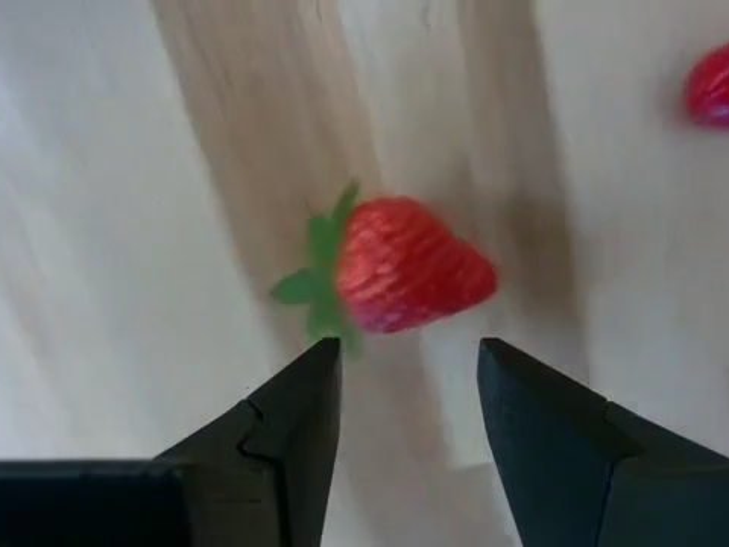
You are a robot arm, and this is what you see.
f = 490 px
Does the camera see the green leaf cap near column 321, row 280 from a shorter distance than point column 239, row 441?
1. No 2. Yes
1.
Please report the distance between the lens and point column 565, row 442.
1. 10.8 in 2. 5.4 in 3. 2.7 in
3.
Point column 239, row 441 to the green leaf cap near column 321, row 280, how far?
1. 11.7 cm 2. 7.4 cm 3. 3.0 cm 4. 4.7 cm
2.
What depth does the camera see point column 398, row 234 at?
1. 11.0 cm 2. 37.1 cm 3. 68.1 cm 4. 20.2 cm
1.
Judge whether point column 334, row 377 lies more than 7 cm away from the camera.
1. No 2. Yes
2.
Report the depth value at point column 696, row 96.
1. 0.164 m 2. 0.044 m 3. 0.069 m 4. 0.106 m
4.
